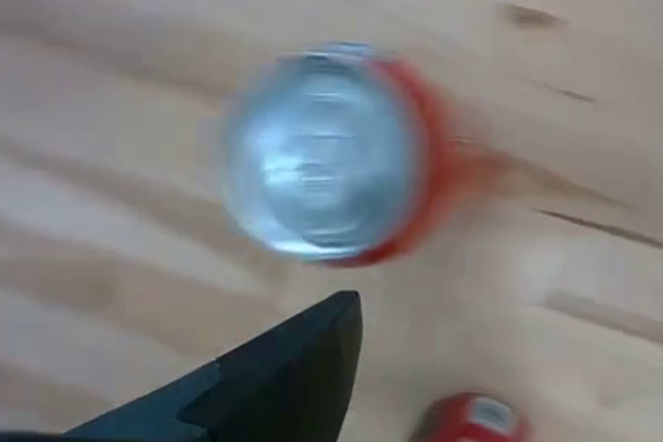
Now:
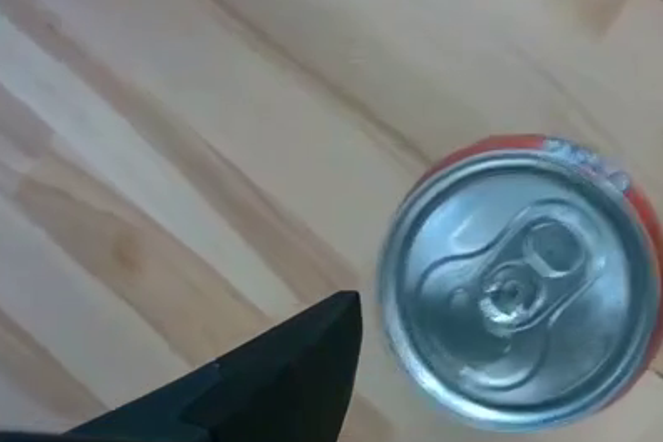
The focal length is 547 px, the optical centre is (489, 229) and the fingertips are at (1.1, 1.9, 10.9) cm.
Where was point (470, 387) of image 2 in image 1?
[331, 239]
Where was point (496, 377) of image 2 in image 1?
[342, 226]
